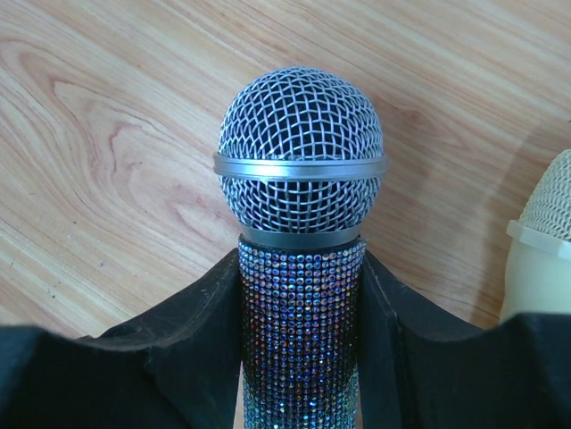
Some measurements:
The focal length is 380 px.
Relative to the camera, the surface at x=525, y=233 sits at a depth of 0.116 meters.
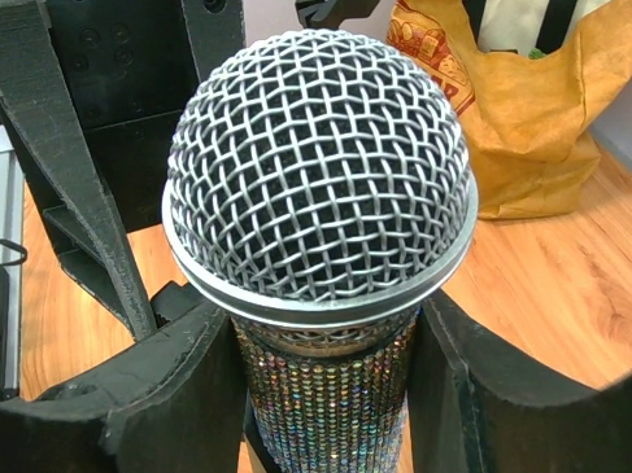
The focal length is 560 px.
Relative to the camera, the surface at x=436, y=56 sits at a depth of 0.585 meters.
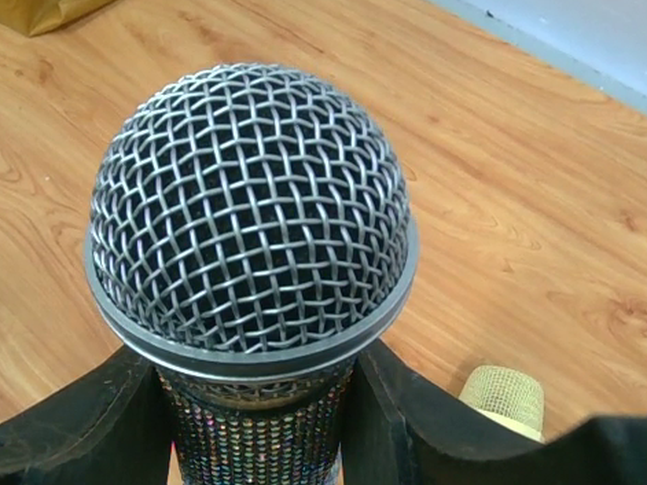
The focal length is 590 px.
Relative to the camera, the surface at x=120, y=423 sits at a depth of 0.079 meters.
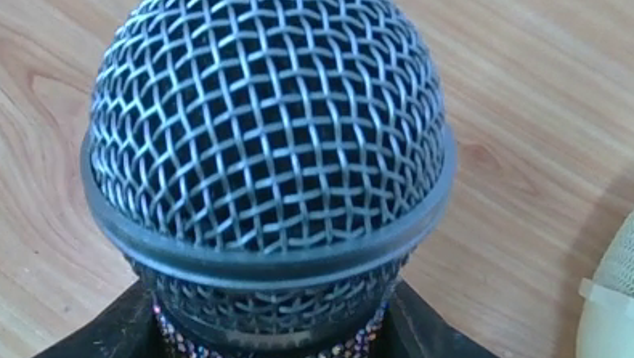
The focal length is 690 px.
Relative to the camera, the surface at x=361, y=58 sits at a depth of 0.087 meters.
